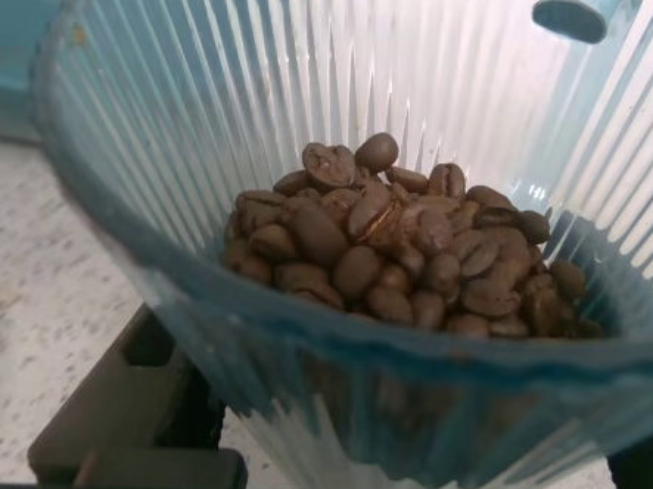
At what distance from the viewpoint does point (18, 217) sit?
206mm

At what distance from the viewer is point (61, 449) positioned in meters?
0.07

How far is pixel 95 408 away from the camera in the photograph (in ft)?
0.24

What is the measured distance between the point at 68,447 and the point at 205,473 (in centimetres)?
2.0

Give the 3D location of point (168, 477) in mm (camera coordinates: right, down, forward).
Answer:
(-20, 30, 62)

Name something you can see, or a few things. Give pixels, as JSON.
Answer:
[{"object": "cup", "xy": [395, 150]}]

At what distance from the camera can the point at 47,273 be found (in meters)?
0.20

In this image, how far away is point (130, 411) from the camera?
0.07m

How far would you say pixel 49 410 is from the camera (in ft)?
0.61

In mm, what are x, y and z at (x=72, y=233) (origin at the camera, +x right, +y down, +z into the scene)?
(-109, -5, 215)

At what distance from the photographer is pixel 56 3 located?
9.99 inches

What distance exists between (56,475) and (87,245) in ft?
0.55

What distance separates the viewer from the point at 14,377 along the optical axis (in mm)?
183
